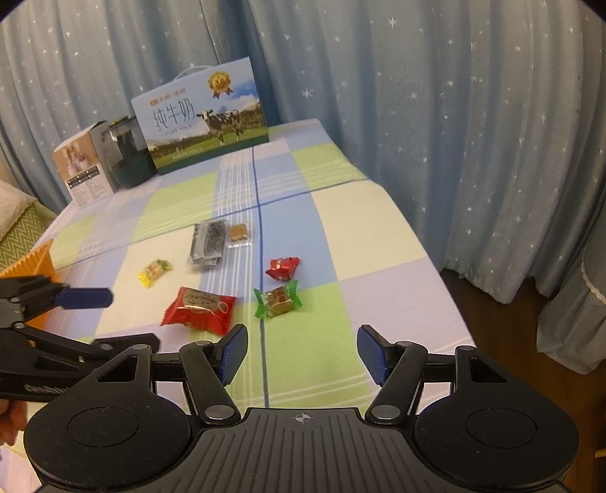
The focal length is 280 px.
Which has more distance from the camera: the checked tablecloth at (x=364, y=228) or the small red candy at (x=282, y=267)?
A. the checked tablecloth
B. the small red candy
A. the checked tablecloth
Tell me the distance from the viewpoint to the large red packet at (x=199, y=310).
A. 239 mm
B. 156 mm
A. 239 mm
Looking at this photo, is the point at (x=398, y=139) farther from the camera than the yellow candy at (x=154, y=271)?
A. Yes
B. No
A. Yes
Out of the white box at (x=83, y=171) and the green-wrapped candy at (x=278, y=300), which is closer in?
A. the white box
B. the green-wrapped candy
B. the green-wrapped candy
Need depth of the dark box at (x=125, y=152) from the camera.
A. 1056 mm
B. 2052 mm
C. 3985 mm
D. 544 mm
D. 544 mm
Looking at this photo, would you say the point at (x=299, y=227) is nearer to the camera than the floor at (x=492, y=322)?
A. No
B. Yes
B. Yes
